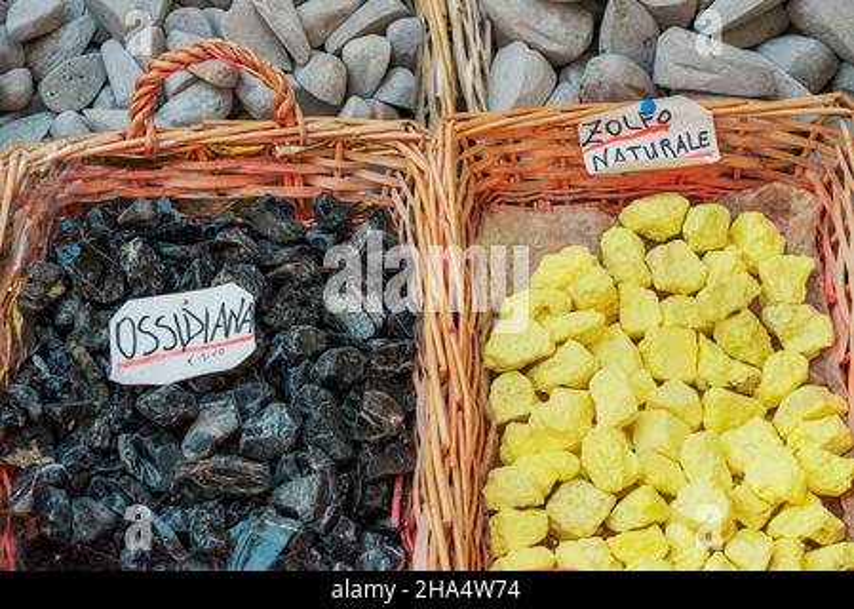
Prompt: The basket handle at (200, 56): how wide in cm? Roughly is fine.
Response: 10 centimeters

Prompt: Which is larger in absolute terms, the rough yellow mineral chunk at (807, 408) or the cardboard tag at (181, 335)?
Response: the cardboard tag

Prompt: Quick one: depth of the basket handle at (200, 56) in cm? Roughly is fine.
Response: 109 centimeters

